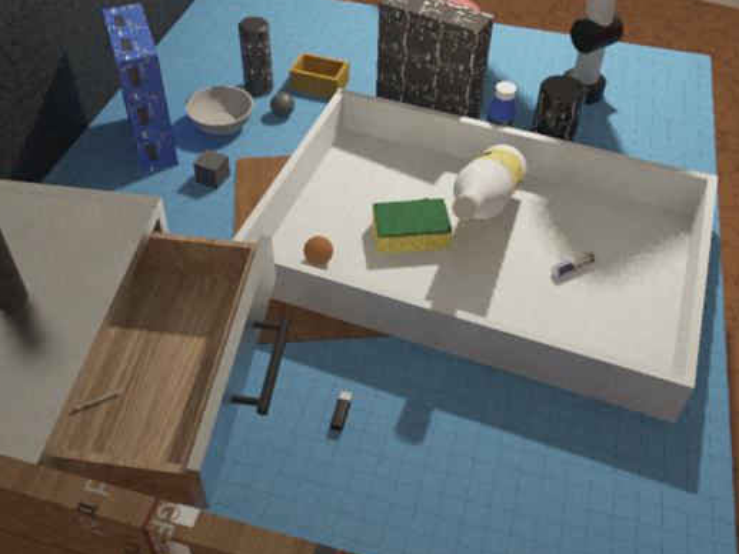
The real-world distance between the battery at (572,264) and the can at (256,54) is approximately 64.3 centimetres.
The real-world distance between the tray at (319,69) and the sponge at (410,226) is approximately 46.7 centimetres.
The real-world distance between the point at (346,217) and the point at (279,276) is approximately 19.3 centimetres.
